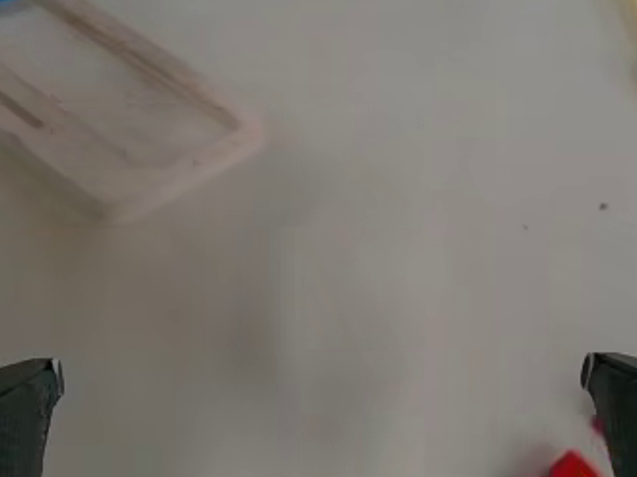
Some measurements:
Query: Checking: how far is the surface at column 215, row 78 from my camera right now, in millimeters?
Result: around 329 millimeters
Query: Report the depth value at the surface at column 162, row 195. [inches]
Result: around 10.6 inches
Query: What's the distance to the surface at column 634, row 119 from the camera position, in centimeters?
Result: around 42.1 centimeters
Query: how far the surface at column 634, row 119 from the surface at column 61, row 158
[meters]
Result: around 0.302 meters
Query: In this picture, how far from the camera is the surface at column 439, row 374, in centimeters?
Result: around 25.3 centimeters
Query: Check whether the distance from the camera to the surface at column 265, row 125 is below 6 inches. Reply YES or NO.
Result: NO
